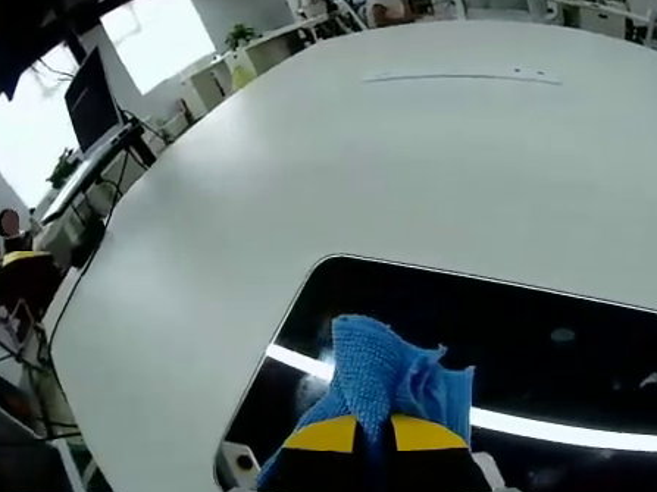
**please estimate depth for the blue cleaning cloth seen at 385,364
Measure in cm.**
10.1 centimeters

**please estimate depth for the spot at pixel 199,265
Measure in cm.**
26.0 centimeters

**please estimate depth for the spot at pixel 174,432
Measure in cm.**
15.4 centimeters

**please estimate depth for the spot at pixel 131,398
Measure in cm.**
18.6 centimeters

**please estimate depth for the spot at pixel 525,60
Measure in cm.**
36.9 centimeters

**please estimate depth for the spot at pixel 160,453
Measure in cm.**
14.6 centimeters

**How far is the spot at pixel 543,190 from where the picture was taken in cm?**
18.0 centimeters

